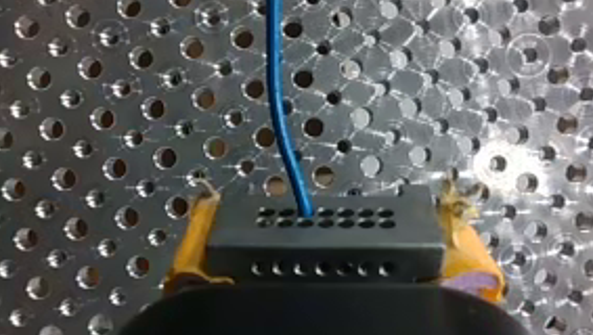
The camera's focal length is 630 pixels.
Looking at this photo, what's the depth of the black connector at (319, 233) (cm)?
11.2 centimetres
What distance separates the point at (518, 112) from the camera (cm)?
25.4 centimetres
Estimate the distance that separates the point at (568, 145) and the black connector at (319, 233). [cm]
18.0 centimetres
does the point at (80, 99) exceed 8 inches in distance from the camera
Yes
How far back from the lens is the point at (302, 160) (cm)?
25.4 centimetres
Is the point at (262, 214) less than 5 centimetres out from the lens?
No
